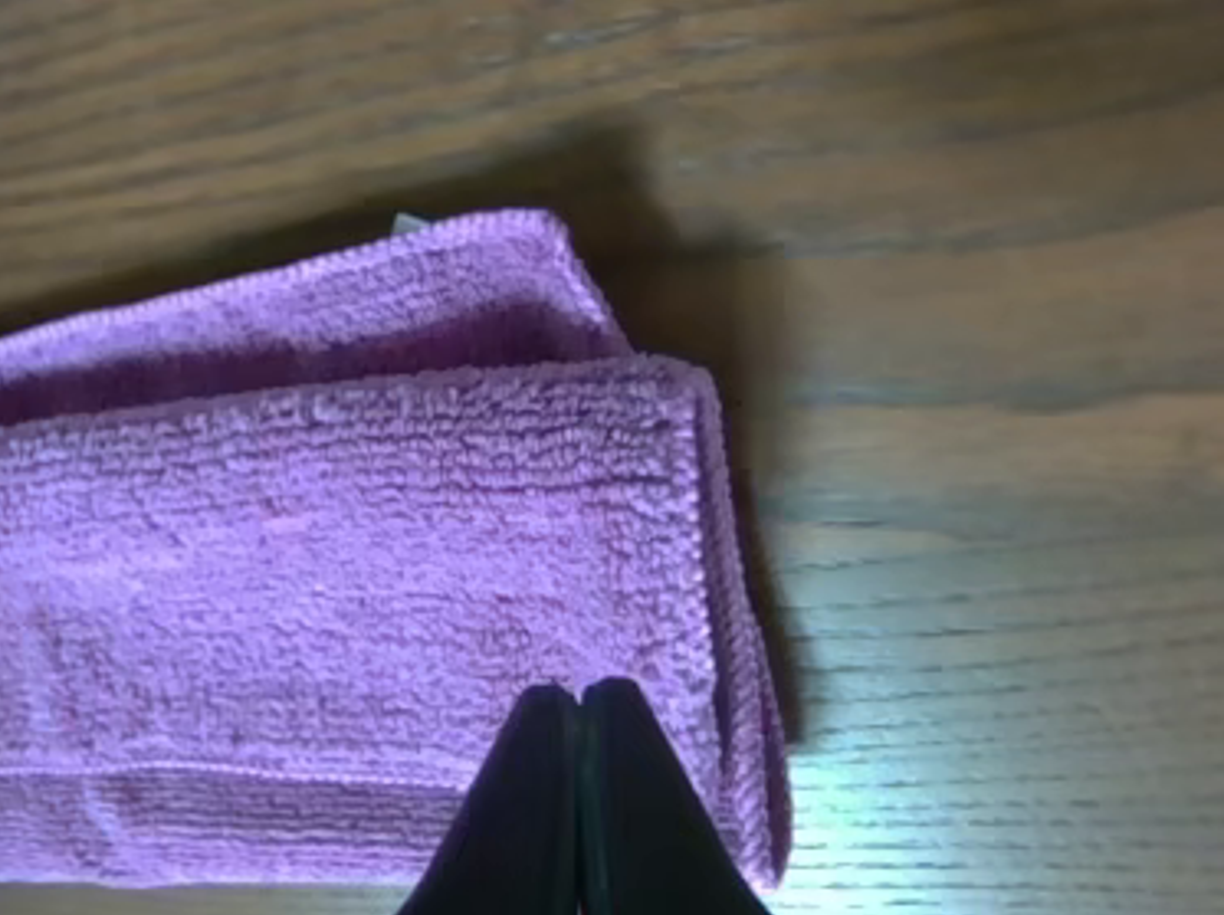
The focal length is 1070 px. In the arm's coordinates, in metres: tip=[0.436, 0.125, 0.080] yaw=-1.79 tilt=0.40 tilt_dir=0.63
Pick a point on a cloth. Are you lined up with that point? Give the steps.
Cloth: pixel (132, 588)
Going straight down, the gripper lands at: (702, 538)
Error right in the image ~ -0.110 m
Error up in the image ~ -0.023 m
Image right, in the arm's axes = (cos(yaw), sin(yaw)) = (cos(-1.79), sin(-1.79)) = (-0.217, -0.976)
Image up, in the arm's axes = (-sin(yaw), cos(yaw)) = (0.976, -0.217)
Move = error right * image right + error up * image up = -0.110 * (-0.217, -0.976) + (-0.023) * (0.976, -0.217) = (0.001, 0.112) m
New position = tip + move = (0.436, 0.125) + (0.001, 0.112) = (0.437, 0.237) m
Length of the move = sqrt(0.001**2 + 0.112**2) = 0.112 m
Lined up (within 0.02 m)? 0.112 >= 0.02, so no
